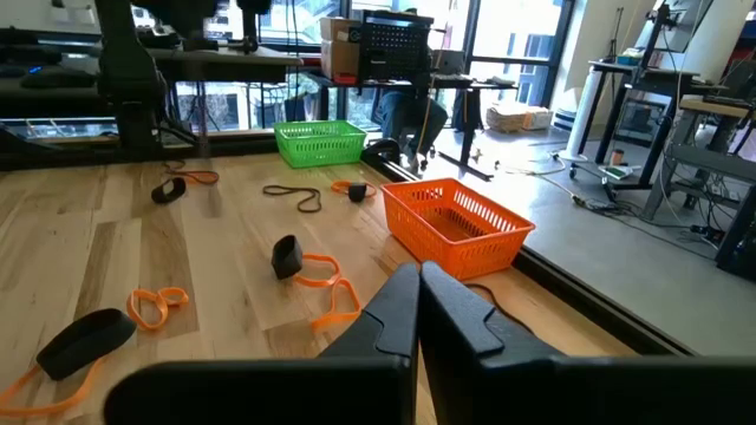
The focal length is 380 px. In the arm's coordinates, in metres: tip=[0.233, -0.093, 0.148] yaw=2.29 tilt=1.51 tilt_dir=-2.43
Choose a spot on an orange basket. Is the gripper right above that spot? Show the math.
Orange basket: pixel (457, 230)
Spot straight below the gripper: below the image
Error right in the image ≈ 0.092 m
Error up in the image ≈ 0.342 m
Image right, in the arm's axes = (cos(yaw), sin(yaw)) = (cos(2.29), sin(2.29)) = (-0.659, 0.752)
Image up, in the arm's axes = (-sin(yaw), cos(yaw)) = (-0.752, -0.659)
Move = error right × image right + error up × image up = 0.092 × (-0.659, 0.752) + 0.342 × (-0.752, -0.659) = (-0.318, -0.156) m
Goal = tip + move = (0.233, -0.093) + (-0.318, -0.156) = (-0.085, -0.249) m
Length of the move = √((-0.318)² + (-0.156)²) = 0.354 m
Lined up (within 0.02 m)? 0.354 ≥ 0.02, so no
